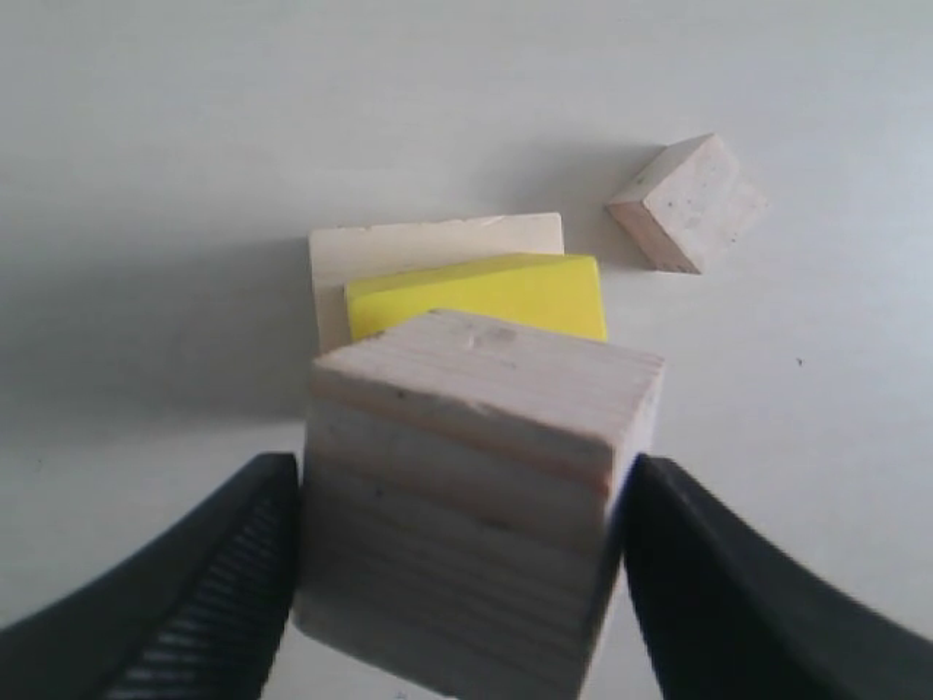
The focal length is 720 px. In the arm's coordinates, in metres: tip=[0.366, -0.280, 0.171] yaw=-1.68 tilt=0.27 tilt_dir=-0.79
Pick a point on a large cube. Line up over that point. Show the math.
Large cube: at (474, 441)
Going straight down, the gripper lands at: (473, 508)
Offset right in the image ~ -0.004 m
Offset up in the image ~ 0.018 m
Image right, in the arm's axes = (cos(yaw), sin(yaw)) = (cos(-1.68), sin(-1.68)) = (-0.109, -0.994)
Image up, in the arm's axes = (-sin(yaw), cos(yaw)) = (0.994, -0.109)
Move = offset right * image right + offset up * image up = -0.004 * (-0.109, -0.994) + 0.018 * (0.994, -0.109) = (0.018, 0.002) m
New position = tip + move = (0.366, -0.280) + (0.018, 0.002) = (0.384, -0.278) m
Length of the move = sqrt(0.018**2 + 0.002**2) = 0.018 m
Lined up already (within 0.02 m)? 0.018 < 0.02, so yes
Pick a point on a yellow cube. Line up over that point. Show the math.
Yellow cube: at (548, 292)
Going straight down, the gripper lands at: (473, 508)
Offset right in the image ~ 0.028 m
Offset up in the image ~ 0.030 m
Image right, in the arm's axes = (cos(yaw), sin(yaw)) = (cos(-1.68), sin(-1.68)) = (-0.109, -0.994)
Image up, in the arm's axes = (-sin(yaw), cos(yaw)) = (0.994, -0.109)
Move = offset right * image right + offset up * image up = 0.028 * (-0.109, -0.994) + 0.030 * (0.994, -0.109) = (0.027, -0.031) m
New position = tip + move = (0.366, -0.280) + (0.027, -0.031) = (0.393, -0.311) m
Length of the move = sqrt(0.027**2 + (-0.031)**2) = 0.041 m
Lined up already (within 0.02 m)? 0.041 >= 0.02, so no
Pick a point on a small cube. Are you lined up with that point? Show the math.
Small cube: at (691, 203)
Going straight down, the gripper lands at: (473, 508)
Offset right in the image ~ 0.114 m
Offset up in the image ~ 0.053 m
Image right, in the arm's axes = (cos(yaw), sin(yaw)) = (cos(-1.68), sin(-1.68)) = (-0.109, -0.994)
Image up, in the arm's axes = (-sin(yaw), cos(yaw)) = (0.994, -0.109)
Move = offset right * image right + offset up * image up = 0.114 * (-0.109, -0.994) + 0.053 * (0.994, -0.109) = (0.040, -0.119) m
New position = tip + move = (0.366, -0.280) + (0.040, -0.119) = (0.406, -0.399) m
Length of the move = sqrt(0.040**2 + (-0.119)**2) = 0.126 m
Lined up (within 0.02 m)? 0.126 >= 0.02, so no
